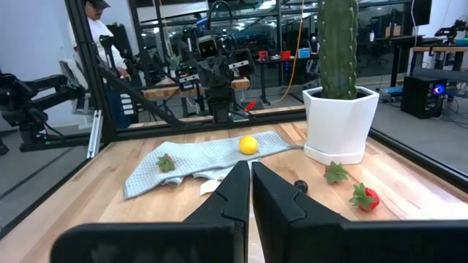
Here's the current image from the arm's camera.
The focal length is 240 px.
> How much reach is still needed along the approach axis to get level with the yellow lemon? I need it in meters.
0.416
